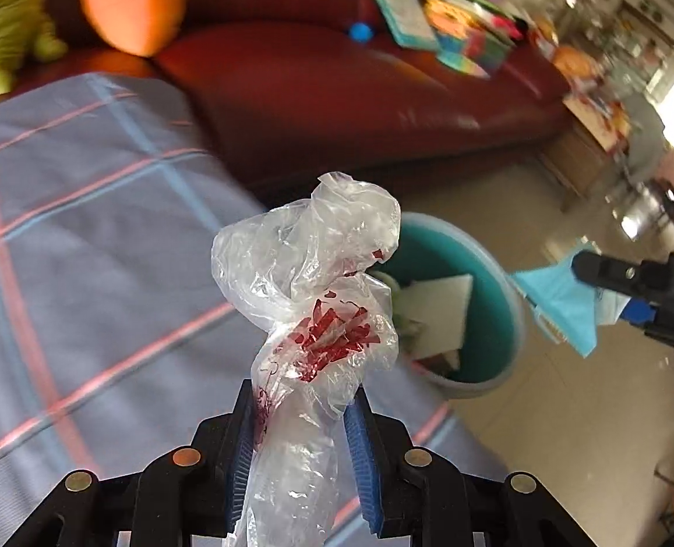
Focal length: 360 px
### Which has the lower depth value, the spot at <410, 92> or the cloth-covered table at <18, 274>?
The cloth-covered table at <18, 274>.

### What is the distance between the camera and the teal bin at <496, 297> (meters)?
Its depth is about 0.448 m.

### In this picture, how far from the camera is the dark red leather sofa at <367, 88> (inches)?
25.8 in from the camera.

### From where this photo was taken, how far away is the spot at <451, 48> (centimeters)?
Depth: 110.4 cm.

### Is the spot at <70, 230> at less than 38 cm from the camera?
yep

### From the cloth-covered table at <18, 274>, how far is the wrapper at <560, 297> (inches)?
Close to 14.6 in.

